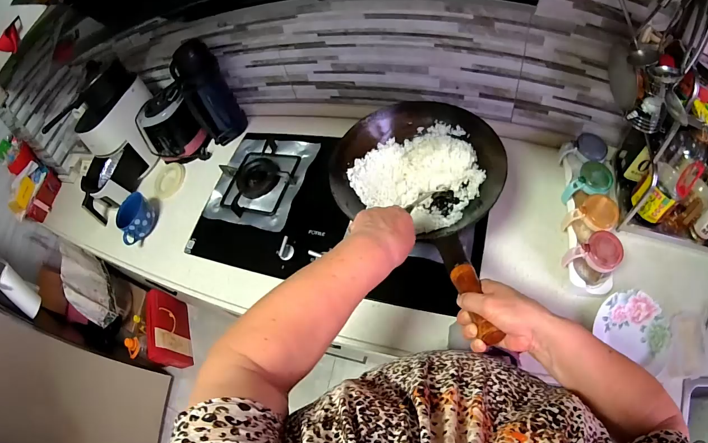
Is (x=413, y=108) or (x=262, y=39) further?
(x=262, y=39)

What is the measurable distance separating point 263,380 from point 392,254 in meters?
0.211

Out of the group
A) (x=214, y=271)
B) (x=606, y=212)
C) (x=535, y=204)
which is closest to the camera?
(x=606, y=212)

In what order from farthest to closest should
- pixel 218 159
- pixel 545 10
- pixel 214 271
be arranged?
pixel 218 159, pixel 214 271, pixel 545 10

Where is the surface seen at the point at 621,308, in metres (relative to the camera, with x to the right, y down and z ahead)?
(0.543, 0.174, 0.536)

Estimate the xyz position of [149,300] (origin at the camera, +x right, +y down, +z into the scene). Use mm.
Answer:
(-991, 340, 1411)

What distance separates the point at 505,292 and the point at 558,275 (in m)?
0.353

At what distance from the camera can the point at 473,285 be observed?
16.37 inches

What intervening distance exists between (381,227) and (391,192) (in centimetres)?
26.5

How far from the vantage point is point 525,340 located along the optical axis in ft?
1.108

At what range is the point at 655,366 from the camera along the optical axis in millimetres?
454

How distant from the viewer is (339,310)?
1.182 feet

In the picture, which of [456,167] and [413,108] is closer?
[456,167]

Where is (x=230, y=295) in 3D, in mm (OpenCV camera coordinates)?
(-294, 165, 757)

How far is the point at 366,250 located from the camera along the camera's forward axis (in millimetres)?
397

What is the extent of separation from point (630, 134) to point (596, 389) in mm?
715

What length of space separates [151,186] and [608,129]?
1.349 meters

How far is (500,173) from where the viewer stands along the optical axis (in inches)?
23.44

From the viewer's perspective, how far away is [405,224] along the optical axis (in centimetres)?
46.0

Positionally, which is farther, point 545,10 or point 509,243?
point 509,243

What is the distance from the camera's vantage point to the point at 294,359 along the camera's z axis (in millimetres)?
325

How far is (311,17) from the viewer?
2.311ft

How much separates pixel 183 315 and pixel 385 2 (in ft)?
5.243
